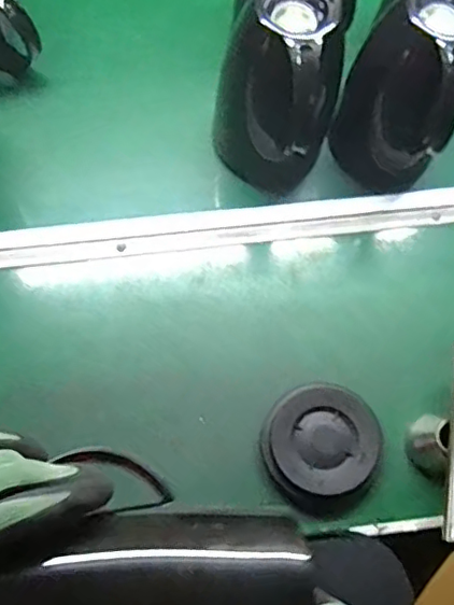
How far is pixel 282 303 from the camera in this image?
0.710 m

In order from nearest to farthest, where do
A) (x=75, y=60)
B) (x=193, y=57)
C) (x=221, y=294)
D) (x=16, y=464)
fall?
(x=16, y=464) → (x=221, y=294) → (x=75, y=60) → (x=193, y=57)

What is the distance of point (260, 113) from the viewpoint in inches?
26.84

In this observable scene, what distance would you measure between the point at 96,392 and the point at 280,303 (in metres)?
0.225

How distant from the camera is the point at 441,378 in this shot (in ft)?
2.223

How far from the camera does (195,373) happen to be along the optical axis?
2.195 ft

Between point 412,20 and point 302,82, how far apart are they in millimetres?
120

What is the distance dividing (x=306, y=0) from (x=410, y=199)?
25.3 cm

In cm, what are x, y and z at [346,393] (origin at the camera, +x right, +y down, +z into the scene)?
(12.6, 9.7, 65.9)

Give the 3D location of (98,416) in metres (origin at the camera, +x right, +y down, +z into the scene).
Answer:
(-0.135, 0.120, 0.646)

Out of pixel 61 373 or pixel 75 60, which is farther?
pixel 75 60

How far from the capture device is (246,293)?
28.07 inches

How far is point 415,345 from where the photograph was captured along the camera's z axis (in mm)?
684

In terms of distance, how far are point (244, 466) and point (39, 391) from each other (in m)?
0.229

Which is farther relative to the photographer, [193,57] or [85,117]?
[193,57]

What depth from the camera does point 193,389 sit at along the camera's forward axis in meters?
0.664

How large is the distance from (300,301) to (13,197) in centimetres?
37.1

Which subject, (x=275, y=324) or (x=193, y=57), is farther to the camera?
(x=193, y=57)

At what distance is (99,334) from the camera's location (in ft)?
2.210

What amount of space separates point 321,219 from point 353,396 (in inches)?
8.84

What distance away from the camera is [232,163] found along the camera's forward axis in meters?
0.772

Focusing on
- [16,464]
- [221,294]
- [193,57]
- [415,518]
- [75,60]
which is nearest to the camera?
[16,464]

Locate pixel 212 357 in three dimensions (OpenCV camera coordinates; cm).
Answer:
(-1.6, 6.1, 67.4)
